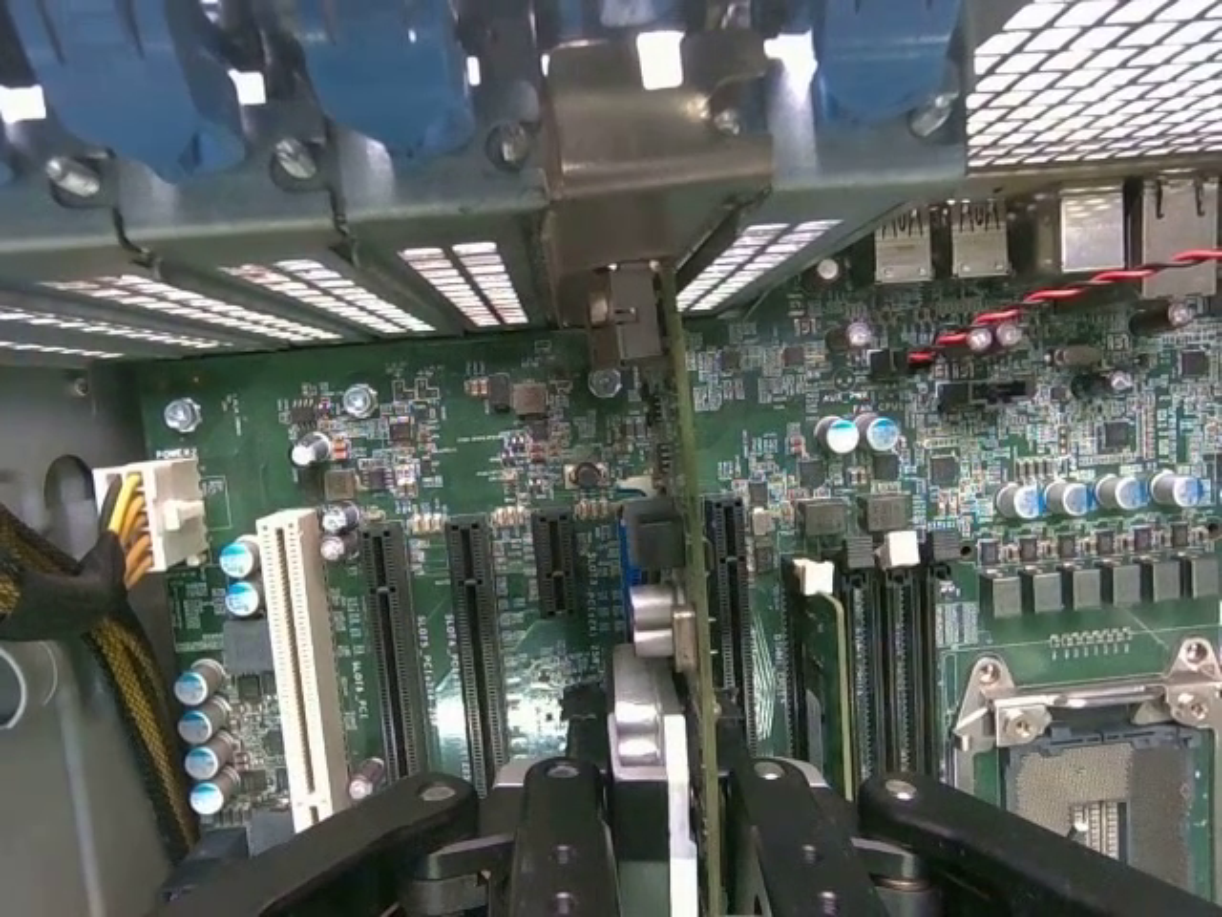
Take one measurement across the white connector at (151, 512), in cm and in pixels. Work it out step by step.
Physical size ≈ 2.3 cm
Endpoints: (144, 463), (160, 571)
Size in the image = √((160 - 144)² + (571 - 463)²) = 109 px
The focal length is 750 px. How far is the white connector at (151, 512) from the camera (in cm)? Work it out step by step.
Distance from the camera = focal length · physical size / size in the image = 750 · 2.3 / 109 = 15.8 cm
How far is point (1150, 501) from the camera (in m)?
0.190
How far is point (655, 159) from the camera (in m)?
0.069
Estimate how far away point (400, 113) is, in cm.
6.3
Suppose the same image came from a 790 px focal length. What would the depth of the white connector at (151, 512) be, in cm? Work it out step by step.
Distance from the camera = focal length · physical size / size in the image = 790 · 2.3 / 109 = 16.7 cm
